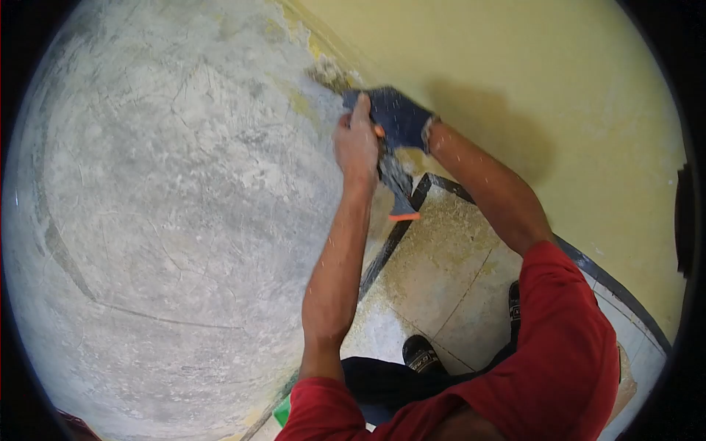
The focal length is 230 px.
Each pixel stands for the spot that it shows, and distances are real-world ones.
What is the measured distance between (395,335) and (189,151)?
749 millimetres

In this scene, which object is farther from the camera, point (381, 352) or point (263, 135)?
point (381, 352)

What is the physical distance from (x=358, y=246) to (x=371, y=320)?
557 mm

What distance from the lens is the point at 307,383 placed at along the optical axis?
21.5cm

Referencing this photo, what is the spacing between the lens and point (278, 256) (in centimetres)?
44.8

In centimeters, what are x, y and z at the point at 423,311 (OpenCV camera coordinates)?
(24.0, 28.7, 65.2)

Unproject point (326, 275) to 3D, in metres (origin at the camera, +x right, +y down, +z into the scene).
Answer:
(-0.028, 0.069, 0.284)

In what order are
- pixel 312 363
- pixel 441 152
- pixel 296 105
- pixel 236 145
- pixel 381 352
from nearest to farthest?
pixel 312 363, pixel 441 152, pixel 236 145, pixel 296 105, pixel 381 352

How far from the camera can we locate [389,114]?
0.264 metres

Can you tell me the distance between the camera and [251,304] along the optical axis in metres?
0.452

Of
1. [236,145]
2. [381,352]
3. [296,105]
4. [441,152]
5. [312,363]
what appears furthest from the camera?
[381,352]

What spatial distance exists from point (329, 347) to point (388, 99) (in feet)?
1.120

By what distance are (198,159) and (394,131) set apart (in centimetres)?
28.4

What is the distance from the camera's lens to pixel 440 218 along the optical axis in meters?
0.709

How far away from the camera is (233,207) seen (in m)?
0.340

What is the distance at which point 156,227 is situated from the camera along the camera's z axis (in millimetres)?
255

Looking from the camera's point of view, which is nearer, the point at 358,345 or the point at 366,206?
the point at 366,206

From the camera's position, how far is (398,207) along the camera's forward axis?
1.258 feet

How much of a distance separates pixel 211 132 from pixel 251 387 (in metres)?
0.829

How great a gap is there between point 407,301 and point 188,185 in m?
0.683

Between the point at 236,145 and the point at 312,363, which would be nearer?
the point at 312,363

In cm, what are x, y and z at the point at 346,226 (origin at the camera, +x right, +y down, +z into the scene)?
(-0.2, 0.6, 27.8)

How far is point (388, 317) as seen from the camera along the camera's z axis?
2.318ft
